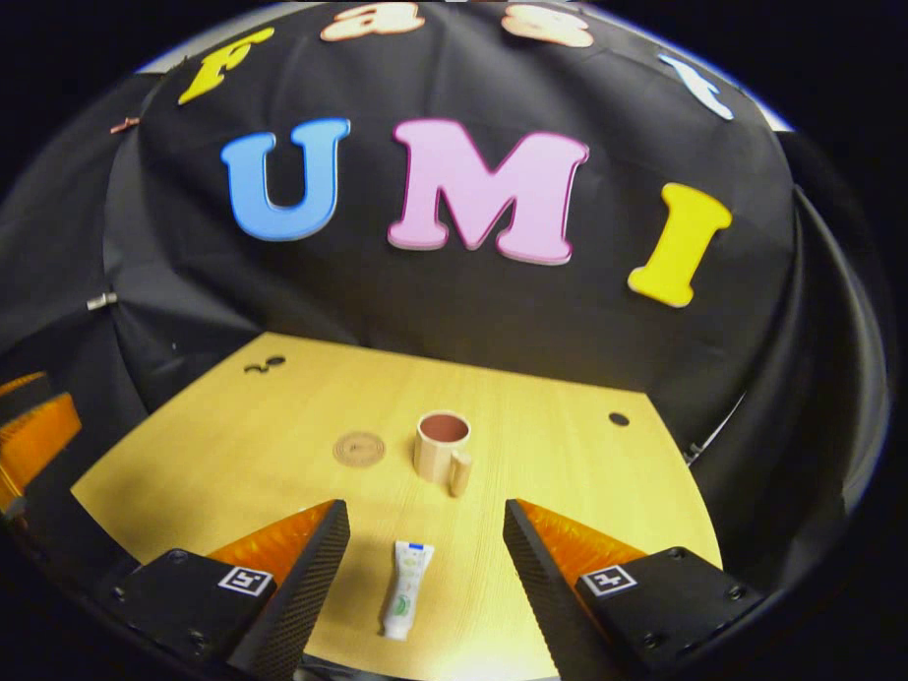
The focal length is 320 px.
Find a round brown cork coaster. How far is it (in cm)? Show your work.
Position in the image: (359, 449)
Opposite edges: (332, 449), (386, 449)
Apparent size = 386 - 332 = 54 px
True size ~ 9.3 cm
Distance from the camera = focal length * true size / apparent size = 320 * 9.3 / 54 = 55.1 cm
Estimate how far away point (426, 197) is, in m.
0.52
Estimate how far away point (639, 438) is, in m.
0.55
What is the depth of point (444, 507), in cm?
41.0
